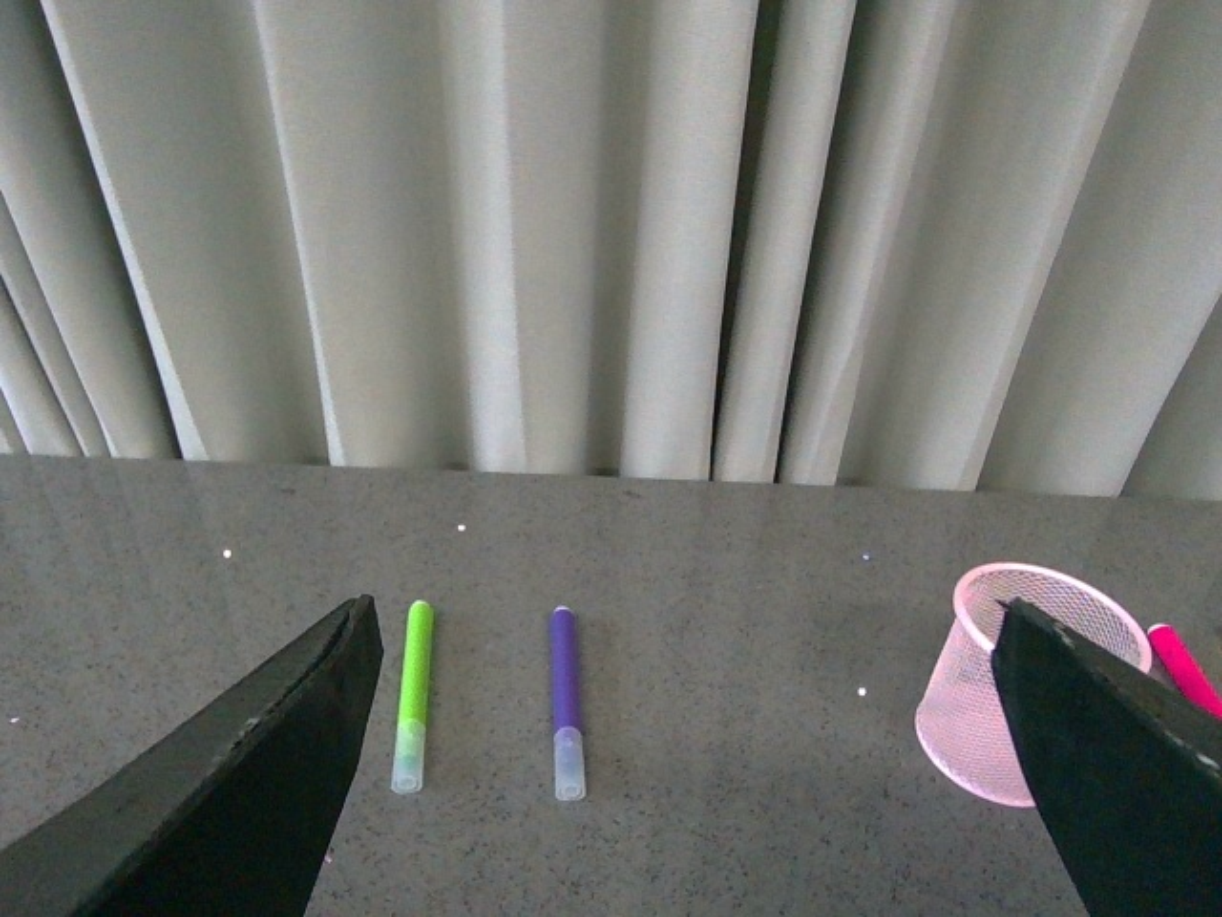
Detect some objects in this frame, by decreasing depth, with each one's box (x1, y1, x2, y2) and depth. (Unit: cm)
gray curtain: [0, 0, 1222, 499]; 58.9 cm
pink marker: [1148, 623, 1222, 718]; 50.1 cm
purple marker: [550, 606, 586, 800]; 41.1 cm
green marker: [391, 600, 433, 795]; 39.3 cm

